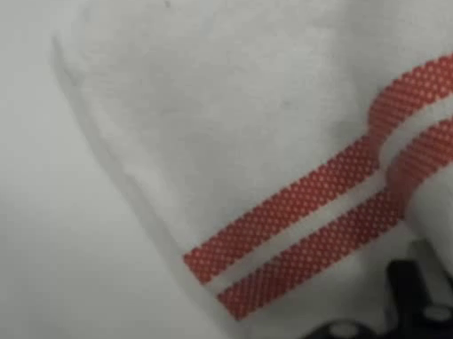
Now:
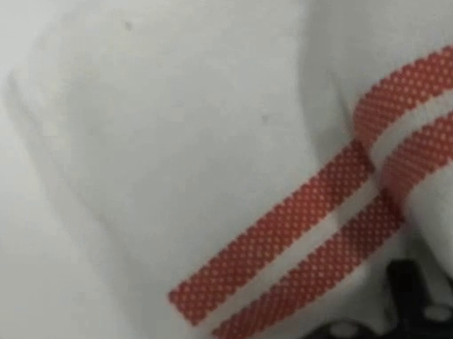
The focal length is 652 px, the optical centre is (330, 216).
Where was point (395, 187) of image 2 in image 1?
moved
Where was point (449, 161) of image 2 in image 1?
moved
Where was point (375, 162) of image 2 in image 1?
moved
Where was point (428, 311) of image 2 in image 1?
on the gripper
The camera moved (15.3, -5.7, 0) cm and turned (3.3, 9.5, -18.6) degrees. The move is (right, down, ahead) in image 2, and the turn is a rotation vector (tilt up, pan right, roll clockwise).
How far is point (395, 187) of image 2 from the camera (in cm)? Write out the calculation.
Same point in image 1: it moved, so can't triangulate
Depth by eye ≈ 16.6 cm
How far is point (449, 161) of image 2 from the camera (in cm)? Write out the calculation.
Same point in image 1: it moved, so can't triangulate
Depth by eye ≈ 15.7 cm
